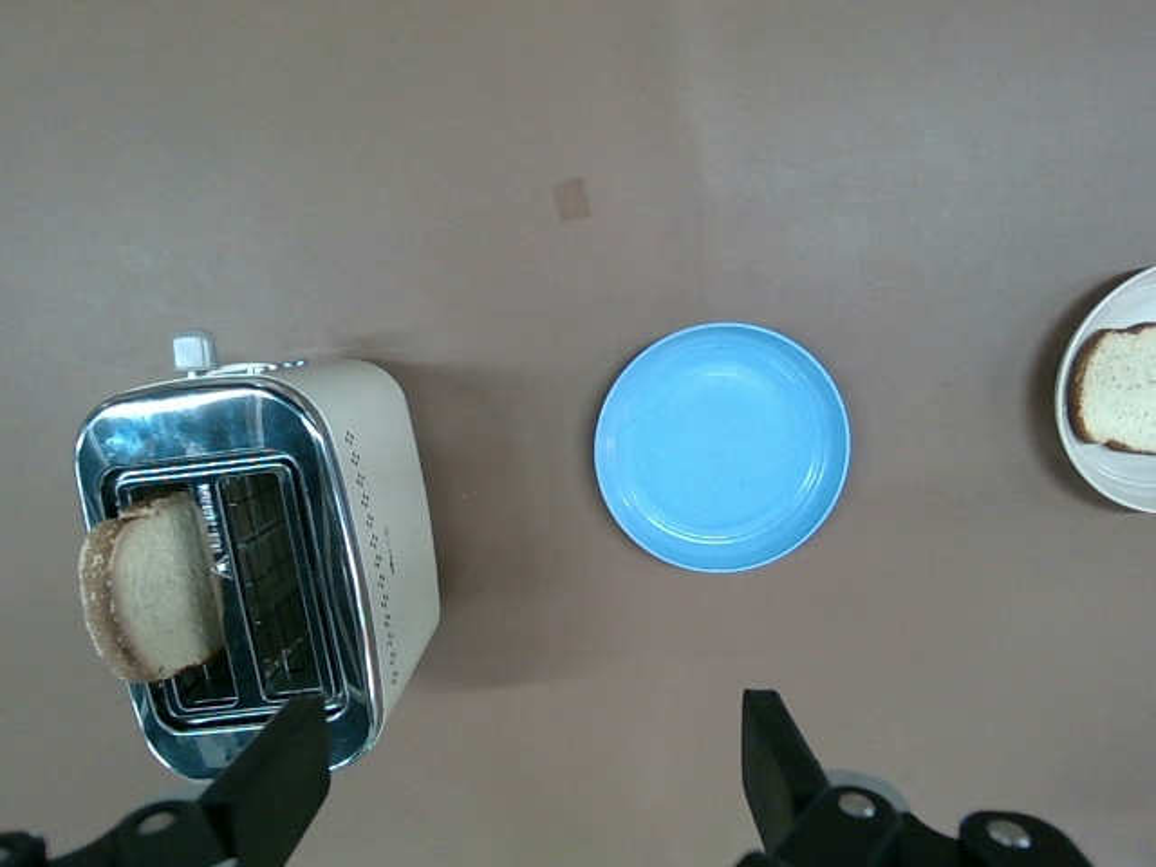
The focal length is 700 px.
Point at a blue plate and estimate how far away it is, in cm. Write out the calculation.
Position in the image: (723, 447)
Edges: (595, 448), (851, 448)
Size in pixels = 851 - 595 = 256 px
Real size ≈ 20.0 cm
Distance from the camera = focal length * real size / size in pixels = 700 * 20.0 / 256 = 54.7 cm
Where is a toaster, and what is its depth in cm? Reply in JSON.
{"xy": [382, 522], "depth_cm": 44.8}
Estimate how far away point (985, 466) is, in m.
0.568
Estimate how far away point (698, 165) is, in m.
0.531
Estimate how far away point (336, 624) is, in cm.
40.9
